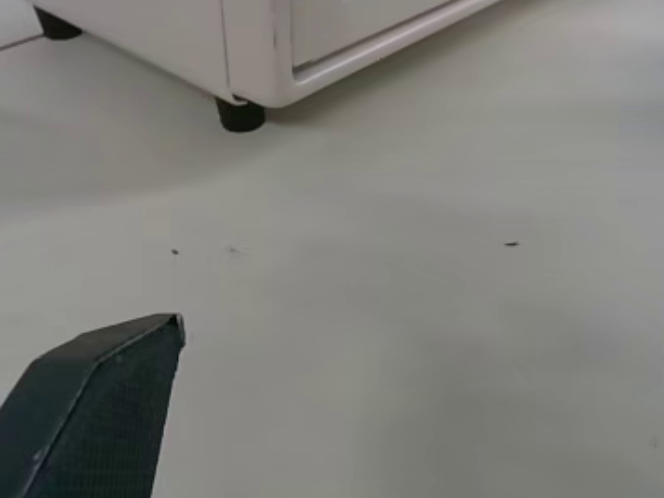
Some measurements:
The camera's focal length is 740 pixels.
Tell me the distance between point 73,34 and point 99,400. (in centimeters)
29.6 centimeters.
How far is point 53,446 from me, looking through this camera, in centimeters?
6.4 centimeters.
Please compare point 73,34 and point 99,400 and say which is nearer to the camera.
Point 99,400.
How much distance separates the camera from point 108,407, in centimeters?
7.5 centimeters.
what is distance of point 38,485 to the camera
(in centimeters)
6.1 centimeters.
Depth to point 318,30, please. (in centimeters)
25.0 centimeters.
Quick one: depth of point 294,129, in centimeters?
28.1 centimeters.
